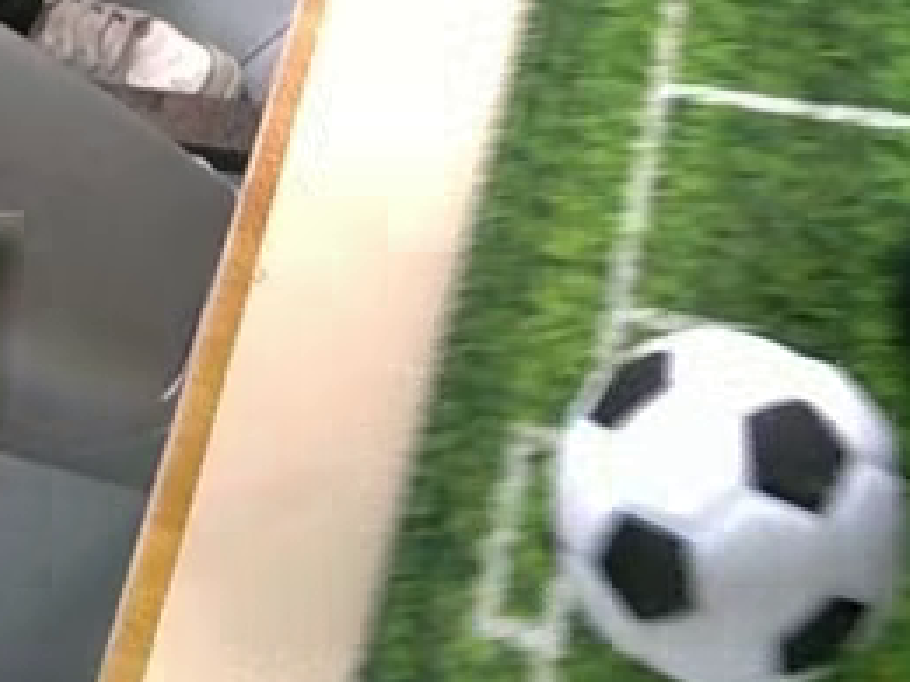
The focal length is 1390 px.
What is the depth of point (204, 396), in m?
0.129
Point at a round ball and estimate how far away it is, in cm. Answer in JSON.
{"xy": [729, 505], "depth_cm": 8.7}
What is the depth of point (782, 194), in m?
0.118
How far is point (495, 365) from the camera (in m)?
0.119
